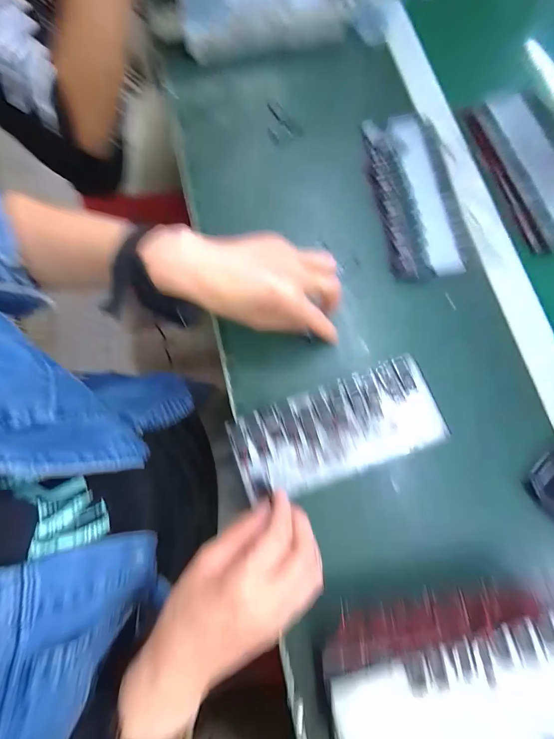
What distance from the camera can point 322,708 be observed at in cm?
24.0

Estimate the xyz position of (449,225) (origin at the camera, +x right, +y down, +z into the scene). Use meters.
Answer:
(0.191, -0.159, 0.341)

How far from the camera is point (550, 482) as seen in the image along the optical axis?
29.2 centimetres

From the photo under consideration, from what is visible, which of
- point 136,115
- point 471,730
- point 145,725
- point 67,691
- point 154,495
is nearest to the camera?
point 67,691

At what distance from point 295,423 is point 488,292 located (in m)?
0.241

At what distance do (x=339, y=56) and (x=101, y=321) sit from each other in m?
0.910

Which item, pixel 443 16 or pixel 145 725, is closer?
pixel 145 725

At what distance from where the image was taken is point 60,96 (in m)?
0.377

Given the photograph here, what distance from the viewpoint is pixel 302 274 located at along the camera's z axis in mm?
262

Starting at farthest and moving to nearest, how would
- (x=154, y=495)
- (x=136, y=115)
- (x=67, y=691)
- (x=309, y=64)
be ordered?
(x=136, y=115), (x=309, y=64), (x=154, y=495), (x=67, y=691)

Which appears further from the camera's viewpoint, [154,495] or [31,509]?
[154,495]

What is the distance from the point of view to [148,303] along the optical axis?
0.958ft

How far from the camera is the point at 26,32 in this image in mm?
357

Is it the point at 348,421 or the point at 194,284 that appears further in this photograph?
the point at 348,421

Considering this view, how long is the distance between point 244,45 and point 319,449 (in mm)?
556

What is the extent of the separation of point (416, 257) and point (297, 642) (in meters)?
0.399

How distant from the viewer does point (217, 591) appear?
214 millimetres

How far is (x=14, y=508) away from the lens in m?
0.167

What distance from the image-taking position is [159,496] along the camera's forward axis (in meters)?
0.389

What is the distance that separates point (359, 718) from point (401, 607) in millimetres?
77

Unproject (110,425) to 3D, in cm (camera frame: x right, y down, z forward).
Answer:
(-14.6, 4.9, 27.0)

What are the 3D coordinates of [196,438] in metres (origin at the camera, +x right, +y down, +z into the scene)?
(-0.110, 0.095, 0.425)

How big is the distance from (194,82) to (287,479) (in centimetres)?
55.1
